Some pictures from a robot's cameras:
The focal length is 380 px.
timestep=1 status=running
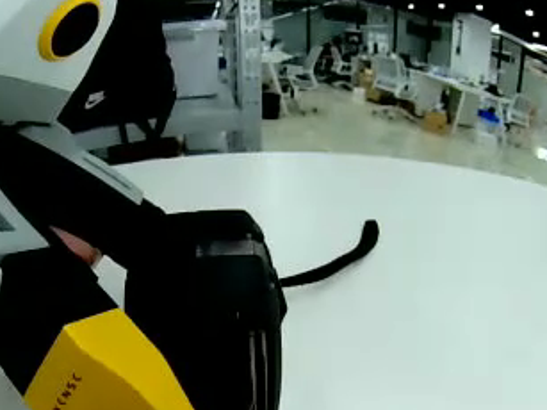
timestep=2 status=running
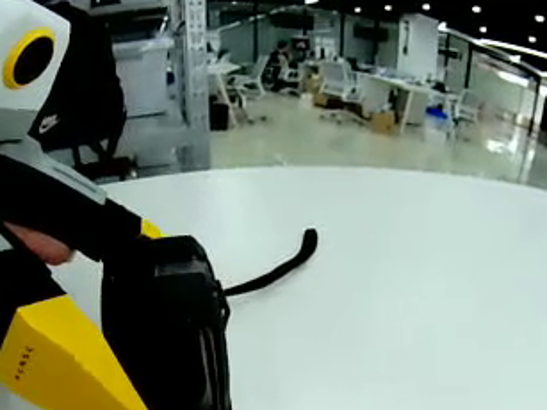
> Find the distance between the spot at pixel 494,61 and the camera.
4.600 m
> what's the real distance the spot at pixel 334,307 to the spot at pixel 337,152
3.062 m
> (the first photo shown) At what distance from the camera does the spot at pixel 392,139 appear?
3.341 m
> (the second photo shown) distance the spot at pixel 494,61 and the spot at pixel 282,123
3.485 m
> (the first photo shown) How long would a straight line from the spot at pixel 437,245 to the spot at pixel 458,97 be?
4.156 m
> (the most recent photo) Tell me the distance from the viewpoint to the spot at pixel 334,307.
0.248 m
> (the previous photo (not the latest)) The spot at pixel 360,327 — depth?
0.202 m
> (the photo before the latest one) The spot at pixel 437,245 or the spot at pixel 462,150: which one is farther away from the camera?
the spot at pixel 462,150
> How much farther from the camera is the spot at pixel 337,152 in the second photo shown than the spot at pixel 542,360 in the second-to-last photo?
3.040 m
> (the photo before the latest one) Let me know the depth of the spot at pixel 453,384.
0.165 m
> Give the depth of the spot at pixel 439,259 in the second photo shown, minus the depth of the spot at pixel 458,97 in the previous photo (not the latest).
-3.416 m
